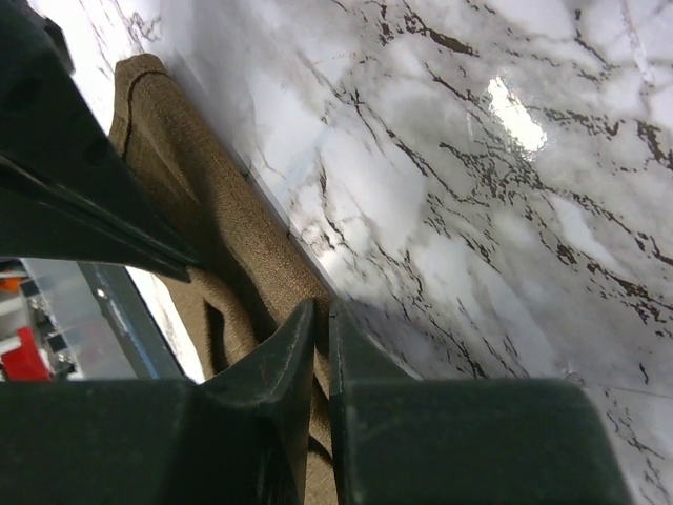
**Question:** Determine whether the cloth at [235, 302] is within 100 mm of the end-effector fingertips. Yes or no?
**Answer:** Yes

